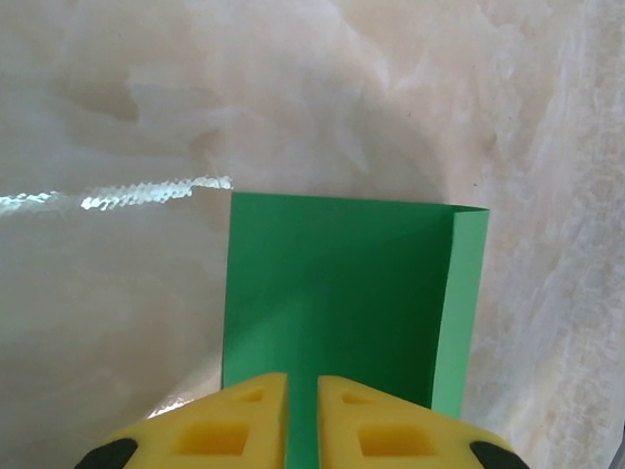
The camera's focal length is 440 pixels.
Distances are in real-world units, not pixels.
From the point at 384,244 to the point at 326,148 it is 3.4 cm.
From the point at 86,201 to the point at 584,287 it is 33.7 cm.
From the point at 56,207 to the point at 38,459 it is 4.6 cm.
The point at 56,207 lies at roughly 7.3 cm from the camera.
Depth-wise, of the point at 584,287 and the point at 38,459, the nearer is the point at 38,459.
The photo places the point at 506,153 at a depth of 19.5 cm.
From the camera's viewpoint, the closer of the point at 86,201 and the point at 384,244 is the point at 86,201.
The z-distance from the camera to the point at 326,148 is 11.7 cm.
